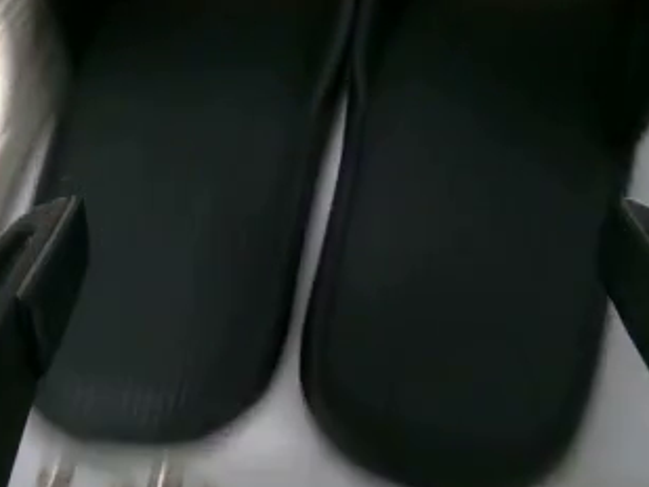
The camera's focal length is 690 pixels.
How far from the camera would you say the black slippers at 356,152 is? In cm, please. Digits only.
22.5
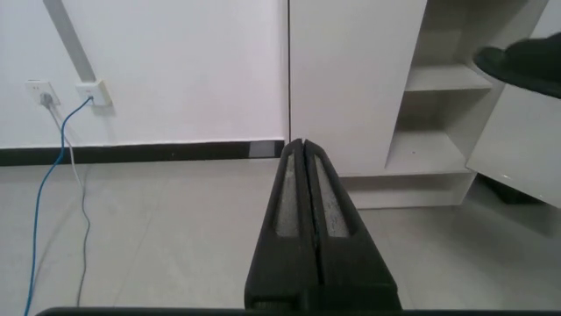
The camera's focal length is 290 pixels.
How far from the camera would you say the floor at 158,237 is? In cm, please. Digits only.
67.5
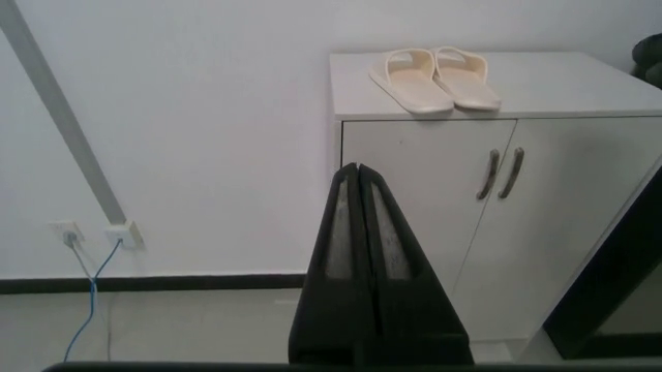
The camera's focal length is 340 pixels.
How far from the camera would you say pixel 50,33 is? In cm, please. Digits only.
53.9
